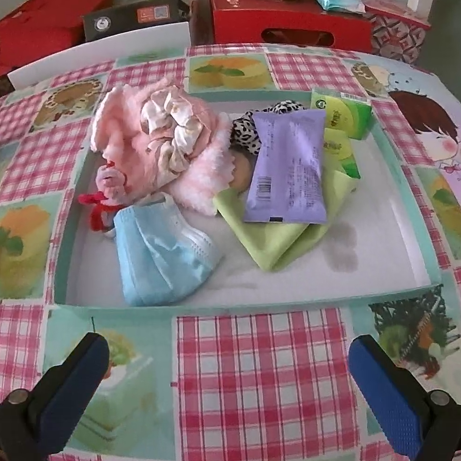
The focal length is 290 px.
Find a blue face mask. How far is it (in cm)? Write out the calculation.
Location: (163, 254)
Endpoints: (118, 257), (212, 242)
Apparent span = sqrt((212 - 118)^2 + (257 - 242)^2) = 95 px
Physical span: about 7.0 cm
Depth = focal length * physical span / apparent span = 290 * 7.0 / 95 = 21.4 cm
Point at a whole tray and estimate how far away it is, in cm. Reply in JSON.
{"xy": [401, 184], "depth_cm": 22.6}
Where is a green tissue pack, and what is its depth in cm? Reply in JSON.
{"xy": [343, 112], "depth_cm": 25.2}
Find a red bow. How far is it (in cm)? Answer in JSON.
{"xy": [93, 199], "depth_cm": 21.9}
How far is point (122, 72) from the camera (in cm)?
36.4
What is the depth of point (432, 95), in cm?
31.9
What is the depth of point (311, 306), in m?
0.192
